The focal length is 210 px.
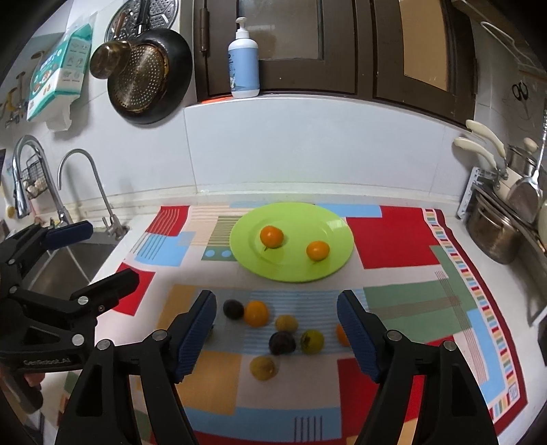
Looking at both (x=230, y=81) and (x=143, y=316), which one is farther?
(x=230, y=81)

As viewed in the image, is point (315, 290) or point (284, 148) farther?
point (284, 148)

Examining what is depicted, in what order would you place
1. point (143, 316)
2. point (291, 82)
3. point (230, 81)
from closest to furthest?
1. point (143, 316)
2. point (230, 81)
3. point (291, 82)

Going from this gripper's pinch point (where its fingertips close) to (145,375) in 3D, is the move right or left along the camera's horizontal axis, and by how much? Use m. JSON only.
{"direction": "left", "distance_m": 0.045}

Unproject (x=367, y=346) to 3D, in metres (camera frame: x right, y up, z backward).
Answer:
(0.037, -0.046, -0.072)

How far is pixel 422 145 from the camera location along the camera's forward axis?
36.4cm

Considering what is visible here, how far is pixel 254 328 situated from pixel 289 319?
0.048m

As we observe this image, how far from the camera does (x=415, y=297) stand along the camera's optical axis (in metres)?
0.267

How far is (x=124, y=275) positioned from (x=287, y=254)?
26.6 cm

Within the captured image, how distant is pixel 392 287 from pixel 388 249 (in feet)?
0.301

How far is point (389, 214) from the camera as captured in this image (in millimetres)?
431

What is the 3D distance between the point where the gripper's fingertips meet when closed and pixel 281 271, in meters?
0.181

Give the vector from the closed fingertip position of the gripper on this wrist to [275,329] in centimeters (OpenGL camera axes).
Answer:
(-0.2, -8.1, -11.8)

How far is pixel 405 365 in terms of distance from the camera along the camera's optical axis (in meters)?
0.054

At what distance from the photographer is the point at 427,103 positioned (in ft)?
1.140

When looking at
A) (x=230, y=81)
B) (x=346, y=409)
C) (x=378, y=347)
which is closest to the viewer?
(x=378, y=347)

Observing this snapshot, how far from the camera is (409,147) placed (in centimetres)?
37.3

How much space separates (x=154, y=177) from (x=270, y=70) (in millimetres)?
369

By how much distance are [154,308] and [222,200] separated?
0.918ft

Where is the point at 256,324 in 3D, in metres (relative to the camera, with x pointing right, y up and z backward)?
(-0.024, -0.107, -0.238)

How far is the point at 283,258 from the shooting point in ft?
1.124

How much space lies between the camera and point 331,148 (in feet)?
1.300

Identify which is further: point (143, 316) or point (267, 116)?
point (267, 116)

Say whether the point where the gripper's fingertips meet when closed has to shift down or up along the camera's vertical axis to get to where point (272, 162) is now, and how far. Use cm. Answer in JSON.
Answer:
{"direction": "up", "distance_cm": 19.0}

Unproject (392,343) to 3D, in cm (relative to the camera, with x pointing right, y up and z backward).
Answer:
(4.6, -4.3, -6.6)

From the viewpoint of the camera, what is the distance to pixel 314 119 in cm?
36.2

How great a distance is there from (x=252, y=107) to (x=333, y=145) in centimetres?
17.9
